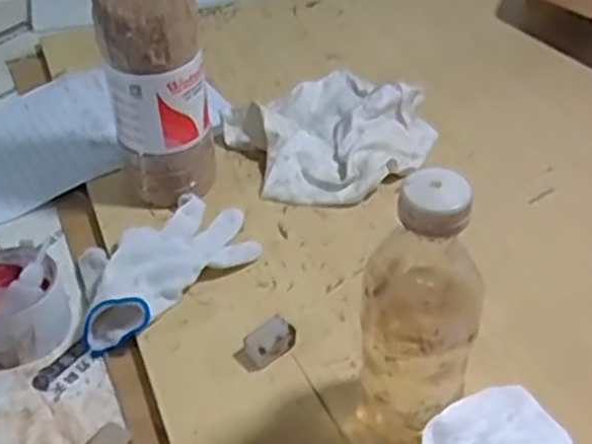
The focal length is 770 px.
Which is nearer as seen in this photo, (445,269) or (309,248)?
(445,269)

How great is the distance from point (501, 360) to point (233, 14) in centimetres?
63.9

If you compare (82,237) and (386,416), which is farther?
(82,237)

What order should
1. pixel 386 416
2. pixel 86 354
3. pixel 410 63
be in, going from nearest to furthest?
1. pixel 386 416
2. pixel 86 354
3. pixel 410 63

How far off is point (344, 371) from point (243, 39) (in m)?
0.537

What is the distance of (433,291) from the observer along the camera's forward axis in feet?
1.484

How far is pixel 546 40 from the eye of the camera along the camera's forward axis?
1.014 m

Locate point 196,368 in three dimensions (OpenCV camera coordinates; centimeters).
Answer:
(-7.6, 11.1, 58.8)

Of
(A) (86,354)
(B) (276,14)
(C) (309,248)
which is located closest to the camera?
(A) (86,354)

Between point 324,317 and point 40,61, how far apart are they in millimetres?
563

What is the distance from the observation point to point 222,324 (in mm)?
624

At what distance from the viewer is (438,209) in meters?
0.414

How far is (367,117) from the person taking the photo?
78.6cm

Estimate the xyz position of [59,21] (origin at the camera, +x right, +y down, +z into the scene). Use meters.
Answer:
(-0.317, -0.268, 1.045)

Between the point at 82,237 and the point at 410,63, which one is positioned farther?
the point at 410,63

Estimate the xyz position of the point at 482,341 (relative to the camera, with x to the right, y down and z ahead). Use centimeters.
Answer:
(14.7, 9.4, 60.6)

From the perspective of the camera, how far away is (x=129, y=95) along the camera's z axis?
26.18 inches

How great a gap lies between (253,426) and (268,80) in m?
0.488

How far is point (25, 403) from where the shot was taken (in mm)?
594

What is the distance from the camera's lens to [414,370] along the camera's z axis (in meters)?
0.482

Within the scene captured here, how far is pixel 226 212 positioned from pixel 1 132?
0.313 m

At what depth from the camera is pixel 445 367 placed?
1.590 ft

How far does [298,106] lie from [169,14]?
0.238 metres
